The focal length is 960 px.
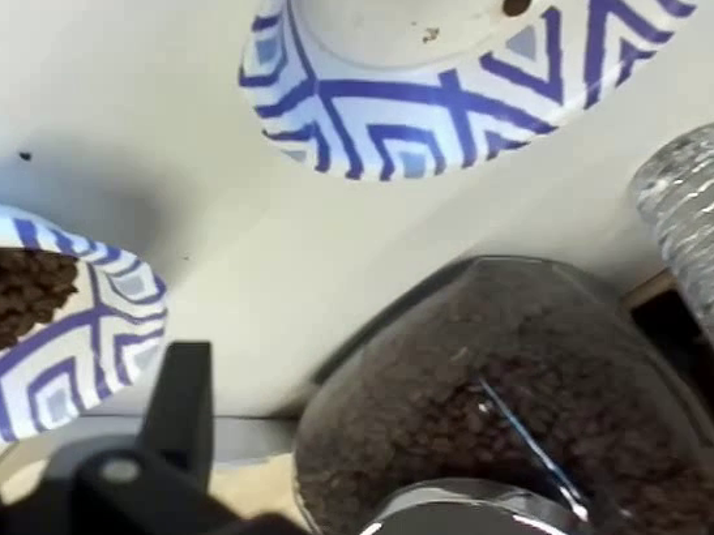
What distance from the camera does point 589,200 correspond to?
464 millimetres

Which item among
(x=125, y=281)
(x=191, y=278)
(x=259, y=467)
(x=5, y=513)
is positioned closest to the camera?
(x=5, y=513)

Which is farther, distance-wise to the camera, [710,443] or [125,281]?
[710,443]

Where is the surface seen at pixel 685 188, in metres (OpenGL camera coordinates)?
(0.144, 0.035, -0.435)

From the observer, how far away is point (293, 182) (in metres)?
0.362

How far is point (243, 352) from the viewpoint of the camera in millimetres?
466

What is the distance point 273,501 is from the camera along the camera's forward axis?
0.611 m

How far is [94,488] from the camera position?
10.8cm

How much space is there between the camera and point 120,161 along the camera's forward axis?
1.031 ft

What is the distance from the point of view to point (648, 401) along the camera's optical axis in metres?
0.463

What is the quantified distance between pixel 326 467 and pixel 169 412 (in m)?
0.341

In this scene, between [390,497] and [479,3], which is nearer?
[479,3]

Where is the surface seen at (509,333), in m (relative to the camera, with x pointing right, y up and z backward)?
(0.068, -0.030, -0.437)

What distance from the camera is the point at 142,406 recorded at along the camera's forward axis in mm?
472

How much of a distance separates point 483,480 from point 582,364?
0.082 m

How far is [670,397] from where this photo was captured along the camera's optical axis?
48.2 cm

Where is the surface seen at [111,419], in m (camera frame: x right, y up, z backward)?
(-0.121, -0.075, -0.464)

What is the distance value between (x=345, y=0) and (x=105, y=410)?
0.836 ft

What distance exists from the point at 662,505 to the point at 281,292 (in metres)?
0.201

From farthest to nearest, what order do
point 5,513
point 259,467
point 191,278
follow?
point 259,467 → point 191,278 → point 5,513

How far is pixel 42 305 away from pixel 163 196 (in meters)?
0.066

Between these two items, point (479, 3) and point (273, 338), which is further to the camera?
point (273, 338)

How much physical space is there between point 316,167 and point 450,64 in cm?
6.6
